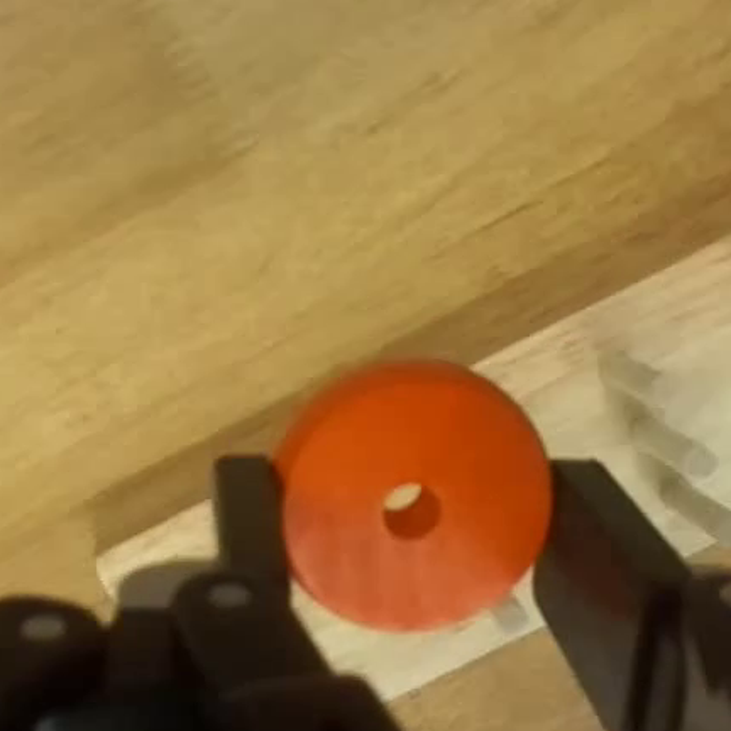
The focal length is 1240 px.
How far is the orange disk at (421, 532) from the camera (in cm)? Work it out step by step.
True size ≈ 3.6 cm
Edges: (400, 363), (433, 629)
Apparent size = sqrt((433 - 400)^2 + (629 - 363)^2) = 268 px
Distance from the camera = focal length * true size / apparent size = 1240 * 3.6 / 268 = 16.7 cm
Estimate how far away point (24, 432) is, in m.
0.253
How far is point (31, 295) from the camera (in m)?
0.249
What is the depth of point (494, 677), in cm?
26.1
